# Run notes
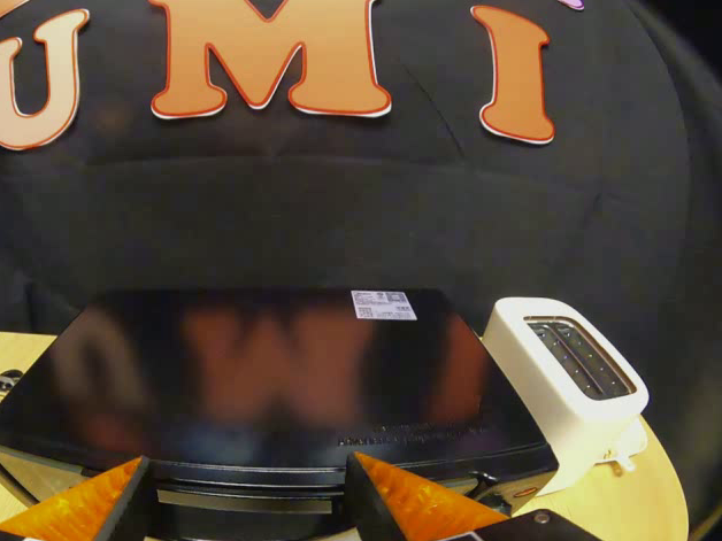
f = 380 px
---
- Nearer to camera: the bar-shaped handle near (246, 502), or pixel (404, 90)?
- the bar-shaped handle near (246, 502)
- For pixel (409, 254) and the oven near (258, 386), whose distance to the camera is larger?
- pixel (409, 254)
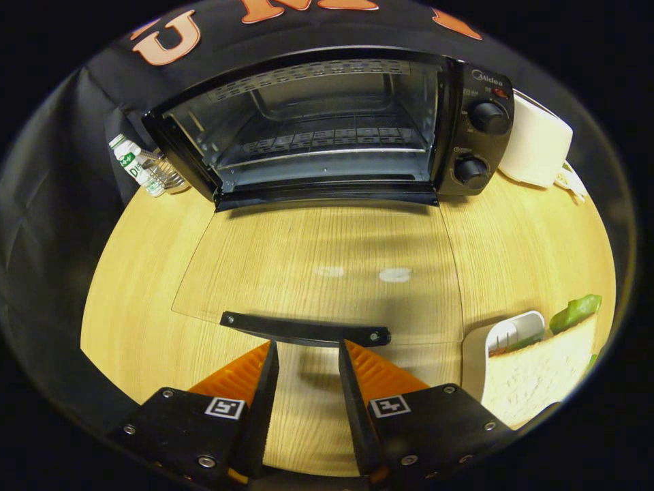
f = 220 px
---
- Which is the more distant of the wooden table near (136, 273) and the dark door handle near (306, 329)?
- the wooden table
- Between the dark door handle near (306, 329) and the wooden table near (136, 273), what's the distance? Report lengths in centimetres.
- 31.9 centimeters
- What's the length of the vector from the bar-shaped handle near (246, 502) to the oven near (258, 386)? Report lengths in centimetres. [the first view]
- 7.0 centimeters
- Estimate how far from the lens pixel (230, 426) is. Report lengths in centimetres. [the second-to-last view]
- 14.4 centimeters
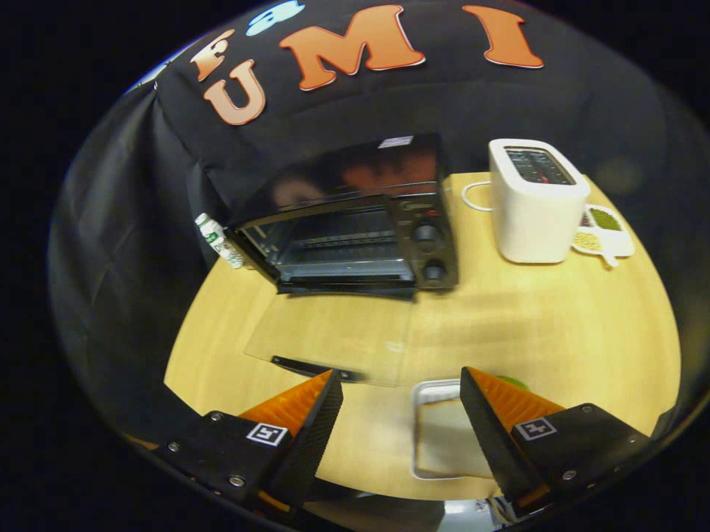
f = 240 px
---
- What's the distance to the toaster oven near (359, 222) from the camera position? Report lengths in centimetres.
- 42.9 centimeters
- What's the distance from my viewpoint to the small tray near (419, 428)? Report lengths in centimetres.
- 21.3 centimeters
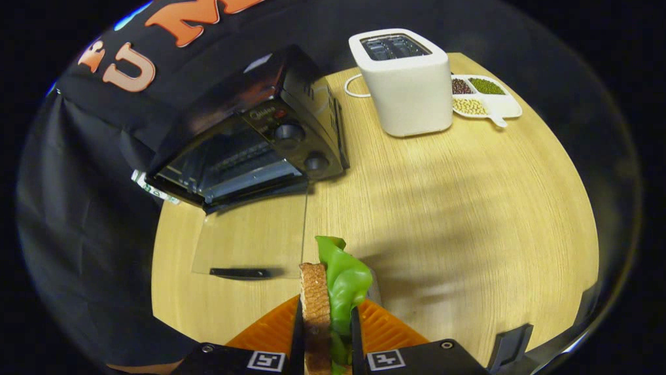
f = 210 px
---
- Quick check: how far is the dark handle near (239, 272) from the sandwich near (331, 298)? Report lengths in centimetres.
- 23.1 centimeters
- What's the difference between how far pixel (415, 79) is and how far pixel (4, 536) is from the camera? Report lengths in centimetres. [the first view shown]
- 45.4 centimeters
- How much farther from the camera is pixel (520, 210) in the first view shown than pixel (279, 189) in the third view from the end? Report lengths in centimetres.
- 35.8 centimeters
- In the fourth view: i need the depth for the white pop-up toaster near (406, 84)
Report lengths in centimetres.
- 22.4 centimeters
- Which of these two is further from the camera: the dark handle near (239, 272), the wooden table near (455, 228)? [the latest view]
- the dark handle
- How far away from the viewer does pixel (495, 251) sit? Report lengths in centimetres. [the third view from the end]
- 18.5 centimeters
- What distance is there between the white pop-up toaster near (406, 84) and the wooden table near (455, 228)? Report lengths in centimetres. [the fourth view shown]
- 21.2 centimeters
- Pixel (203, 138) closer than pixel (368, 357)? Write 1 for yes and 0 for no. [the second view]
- 0
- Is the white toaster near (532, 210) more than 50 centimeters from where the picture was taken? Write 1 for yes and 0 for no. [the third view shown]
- 0
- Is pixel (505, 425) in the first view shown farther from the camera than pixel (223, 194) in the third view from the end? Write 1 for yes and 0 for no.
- 0
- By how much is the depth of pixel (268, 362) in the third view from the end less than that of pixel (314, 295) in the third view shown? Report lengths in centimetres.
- 31.4 centimeters
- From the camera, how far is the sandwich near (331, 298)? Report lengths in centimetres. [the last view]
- 11.0 centimeters
